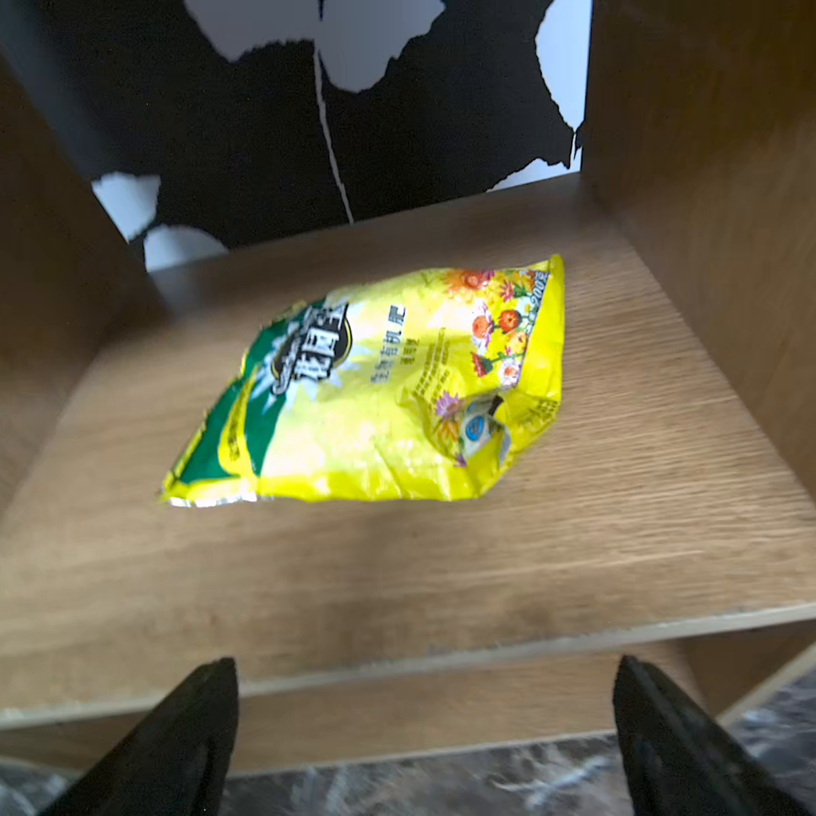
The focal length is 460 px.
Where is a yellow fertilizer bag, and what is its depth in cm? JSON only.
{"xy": [396, 389], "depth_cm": 16.3}
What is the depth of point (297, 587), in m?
0.15
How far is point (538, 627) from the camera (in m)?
0.13
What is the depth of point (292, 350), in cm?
18.5
